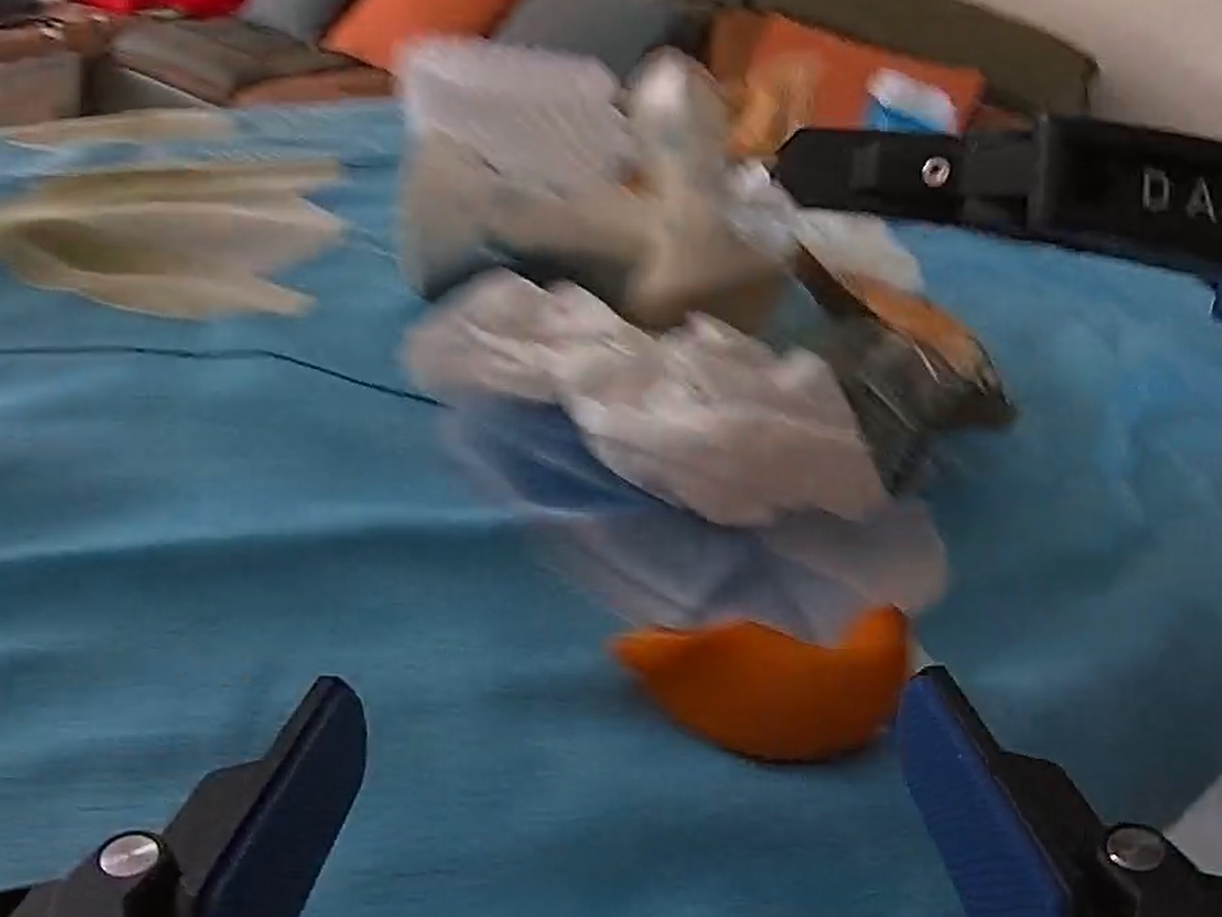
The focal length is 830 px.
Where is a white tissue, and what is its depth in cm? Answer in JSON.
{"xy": [714, 424], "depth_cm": 18.8}
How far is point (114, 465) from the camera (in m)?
0.161
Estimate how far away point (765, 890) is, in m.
0.124
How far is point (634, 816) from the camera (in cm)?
13.1
